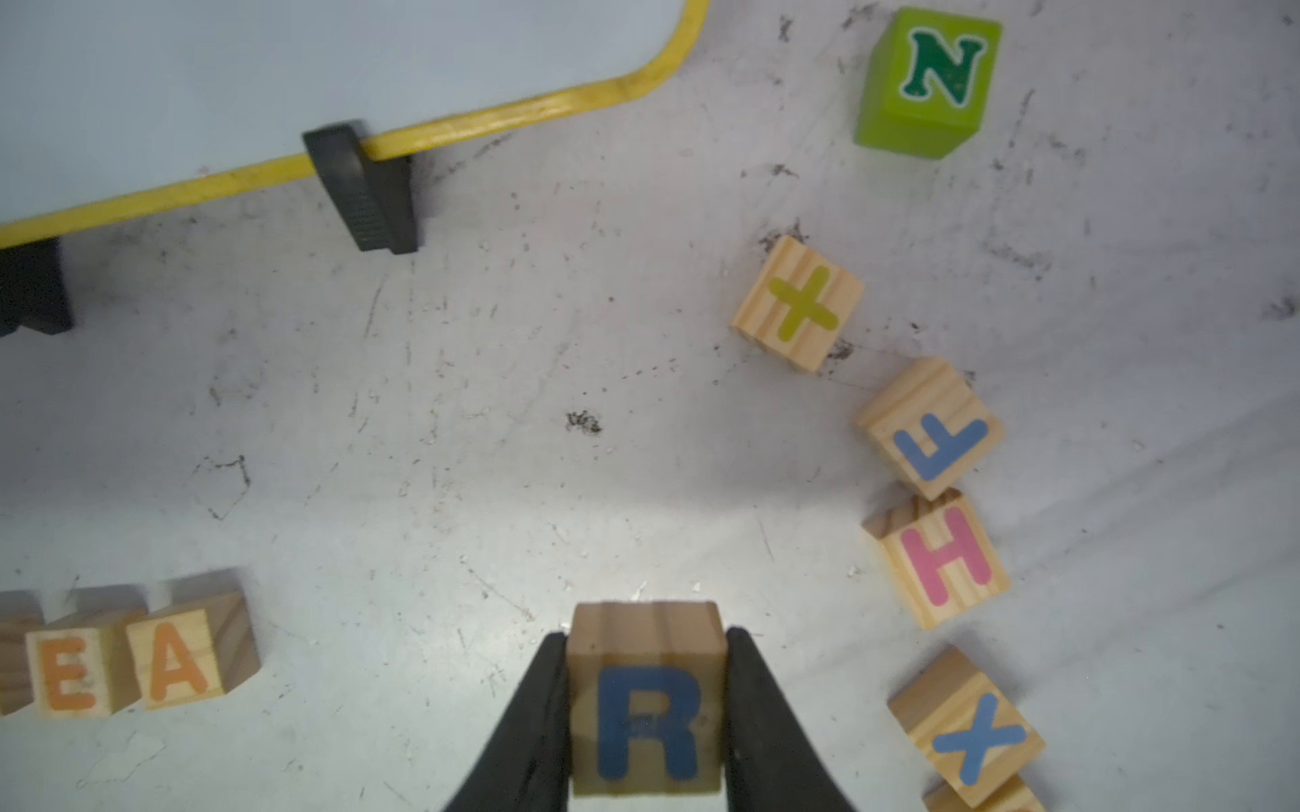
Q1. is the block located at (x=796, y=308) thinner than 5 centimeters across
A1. Yes

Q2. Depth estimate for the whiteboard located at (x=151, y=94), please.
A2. Around 12.1 centimeters

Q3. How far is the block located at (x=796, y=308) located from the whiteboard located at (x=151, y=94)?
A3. Around 18.6 centimeters

